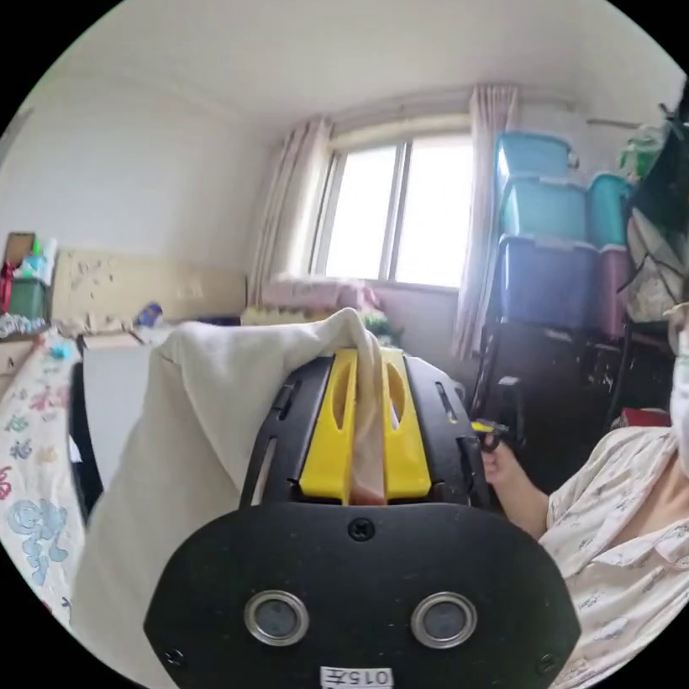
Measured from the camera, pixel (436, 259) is 2.20 metres away.
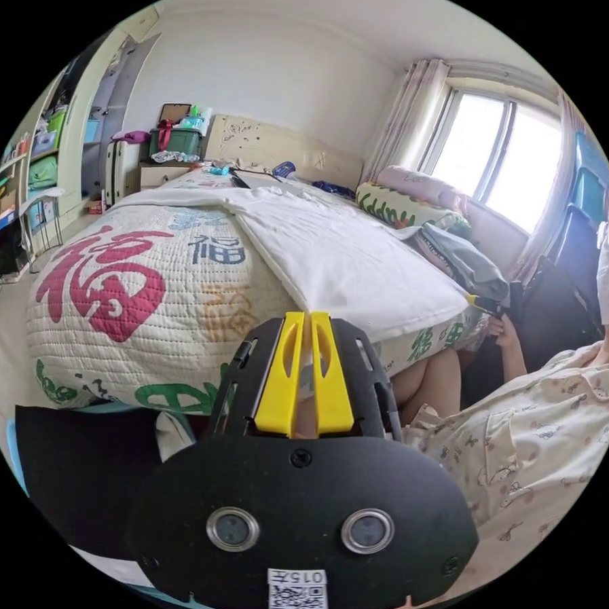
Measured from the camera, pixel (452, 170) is 1.82 metres away.
